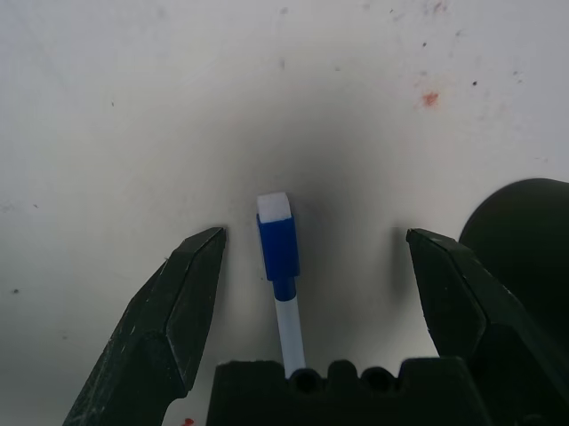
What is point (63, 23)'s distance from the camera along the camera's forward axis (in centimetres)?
10.8

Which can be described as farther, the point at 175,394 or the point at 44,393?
the point at 44,393

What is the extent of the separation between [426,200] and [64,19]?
5.77 inches

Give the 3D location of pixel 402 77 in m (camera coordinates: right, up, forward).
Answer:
(0.046, 0.051, 0.130)

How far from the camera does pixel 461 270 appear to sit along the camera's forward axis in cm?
9.1

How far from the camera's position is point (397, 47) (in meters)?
0.126

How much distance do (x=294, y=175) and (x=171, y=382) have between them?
0.272 feet

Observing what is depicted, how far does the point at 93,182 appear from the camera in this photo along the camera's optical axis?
0.411 feet

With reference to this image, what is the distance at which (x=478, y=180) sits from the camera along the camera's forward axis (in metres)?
0.151

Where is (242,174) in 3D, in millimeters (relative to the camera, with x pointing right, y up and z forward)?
(-14, 15, 133)

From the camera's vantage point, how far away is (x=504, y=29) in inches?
5.13

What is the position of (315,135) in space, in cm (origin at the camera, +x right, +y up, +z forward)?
(1.4, 2.9, 13.3)

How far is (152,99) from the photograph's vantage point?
119 millimetres

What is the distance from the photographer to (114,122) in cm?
12.0

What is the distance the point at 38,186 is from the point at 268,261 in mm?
86

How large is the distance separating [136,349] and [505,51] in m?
0.159

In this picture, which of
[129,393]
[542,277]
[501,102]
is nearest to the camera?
[129,393]

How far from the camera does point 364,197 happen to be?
14.5 cm

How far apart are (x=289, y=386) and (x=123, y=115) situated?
10.3 centimetres

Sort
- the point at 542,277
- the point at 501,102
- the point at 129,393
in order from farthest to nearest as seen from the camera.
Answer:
the point at 501,102
the point at 542,277
the point at 129,393

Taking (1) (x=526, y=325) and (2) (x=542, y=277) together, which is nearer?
(1) (x=526, y=325)

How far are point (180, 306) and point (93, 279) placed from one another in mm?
73

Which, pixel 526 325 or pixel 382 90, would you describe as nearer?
pixel 526 325
